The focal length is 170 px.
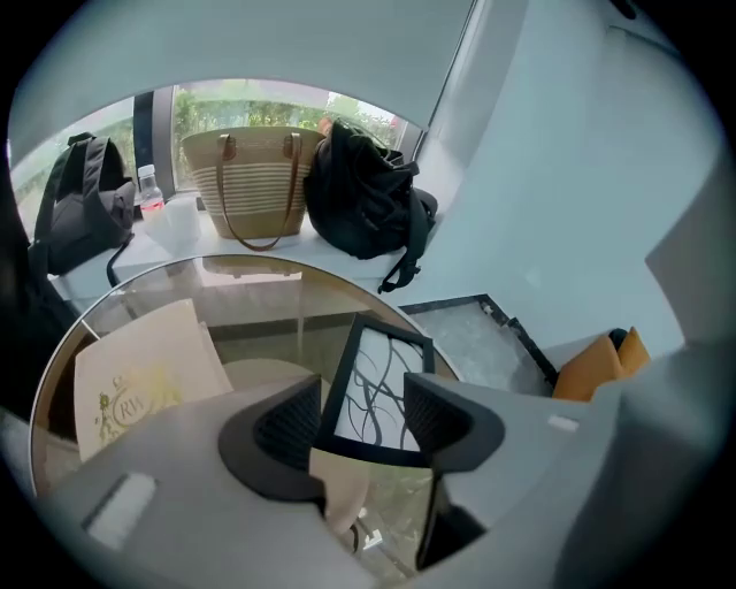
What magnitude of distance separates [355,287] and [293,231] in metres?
0.304

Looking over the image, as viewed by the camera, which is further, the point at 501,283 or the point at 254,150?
the point at 501,283

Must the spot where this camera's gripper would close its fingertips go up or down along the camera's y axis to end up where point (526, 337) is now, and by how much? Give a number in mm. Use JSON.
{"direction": "down", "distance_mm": 295}

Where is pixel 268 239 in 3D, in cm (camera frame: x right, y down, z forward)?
(-26.0, -13.9, 41.2)

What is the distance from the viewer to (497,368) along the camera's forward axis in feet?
2.679

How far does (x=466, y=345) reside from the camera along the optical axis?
0.881 m

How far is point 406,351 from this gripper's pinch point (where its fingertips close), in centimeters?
10.3

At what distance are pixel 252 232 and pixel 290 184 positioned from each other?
0.164 meters

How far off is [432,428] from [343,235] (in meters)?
0.400

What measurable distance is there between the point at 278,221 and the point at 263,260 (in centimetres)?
18.5

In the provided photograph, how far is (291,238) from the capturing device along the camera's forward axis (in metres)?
0.449

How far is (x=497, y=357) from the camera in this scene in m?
0.885

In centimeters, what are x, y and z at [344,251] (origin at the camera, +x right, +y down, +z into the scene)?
(-6.3, -11.2, 46.4)

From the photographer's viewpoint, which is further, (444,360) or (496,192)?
(496,192)

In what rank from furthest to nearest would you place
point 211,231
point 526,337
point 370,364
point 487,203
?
point 526,337 → point 487,203 → point 211,231 → point 370,364

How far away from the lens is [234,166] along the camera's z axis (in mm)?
260

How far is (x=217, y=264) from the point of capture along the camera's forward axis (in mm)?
234

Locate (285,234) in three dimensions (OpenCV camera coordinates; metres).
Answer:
(-0.224, -0.160, 0.439)

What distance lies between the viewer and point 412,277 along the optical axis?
1.847ft

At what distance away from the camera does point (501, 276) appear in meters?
1.111

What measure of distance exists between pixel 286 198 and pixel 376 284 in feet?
1.286

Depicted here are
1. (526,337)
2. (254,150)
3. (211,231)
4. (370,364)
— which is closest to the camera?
(370,364)

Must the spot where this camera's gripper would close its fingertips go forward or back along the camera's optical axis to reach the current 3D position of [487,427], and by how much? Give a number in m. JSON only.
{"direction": "back", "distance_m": 0.065}

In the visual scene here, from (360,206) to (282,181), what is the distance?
191mm

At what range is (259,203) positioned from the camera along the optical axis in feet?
1.103

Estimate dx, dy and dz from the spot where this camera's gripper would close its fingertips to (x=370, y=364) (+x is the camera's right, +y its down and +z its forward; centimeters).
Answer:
(-0.4, 2.6, 7.3)

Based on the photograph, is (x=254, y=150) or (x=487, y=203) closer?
(x=254, y=150)
